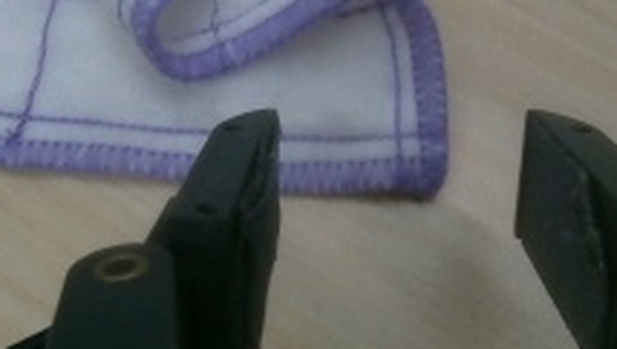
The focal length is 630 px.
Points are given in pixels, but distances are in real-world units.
**Question:** how far the point at (x=583, y=333) from the point at (x=30, y=139)
**Answer:** Between the point at (x=583, y=333) and the point at (x=30, y=139), the distance is 118mm.

**Question:** Could you tell me how far apart the point at (x=480, y=310) and the point at (x=494, y=56) really are?
**Answer:** The straight-line distance between the point at (x=480, y=310) and the point at (x=494, y=56) is 58mm.

**Question:** distance from the point at (x=188, y=47) to the point at (x=315, y=232)?
**Answer:** A straight line from the point at (x=188, y=47) to the point at (x=315, y=232) would be 50mm long.

**Question:** what is distance of the point at (x=480, y=310) to the camera
**Answer:** In camera coordinates, the point at (x=480, y=310) has a depth of 128mm.

**Question:** Find the depth of the point at (x=494, y=56).
**Answer:** The range from the camera to the point at (x=494, y=56) is 143mm.

**Question:** The point at (x=30, y=139): more than 340mm from the lens or not?
**Answer:** nope

**Question:** What is the distance between the camera and the point at (x=315, y=232)?
**Answer:** As far as I can tell, the point at (x=315, y=232) is 134mm from the camera.

